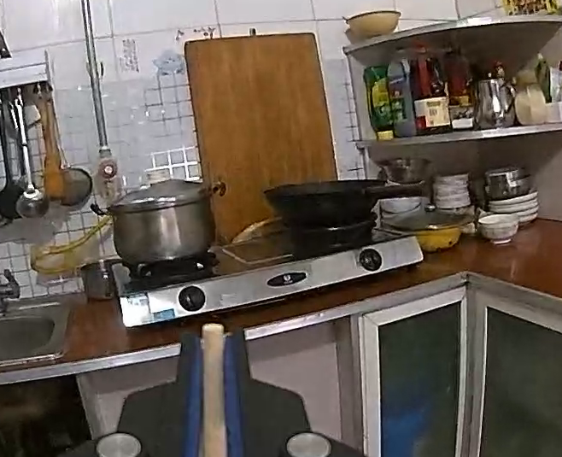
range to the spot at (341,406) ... 1.2 m
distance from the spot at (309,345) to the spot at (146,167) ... 0.7 m
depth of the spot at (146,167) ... 1.5 m
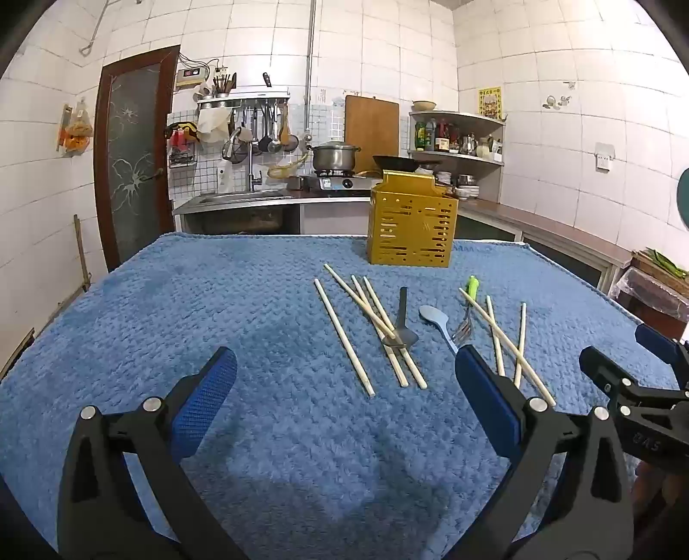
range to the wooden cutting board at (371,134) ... 1.7 m
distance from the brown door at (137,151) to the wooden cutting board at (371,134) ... 1.7 m
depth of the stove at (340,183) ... 1.3 m
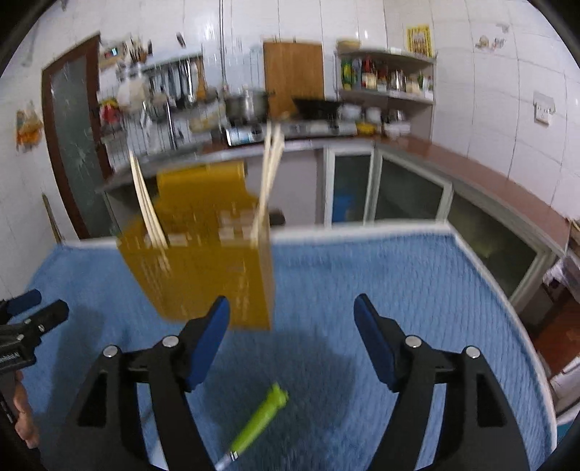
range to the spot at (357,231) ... 0.4 m
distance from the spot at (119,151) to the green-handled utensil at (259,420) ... 1.8 m
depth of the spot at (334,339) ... 0.2 m
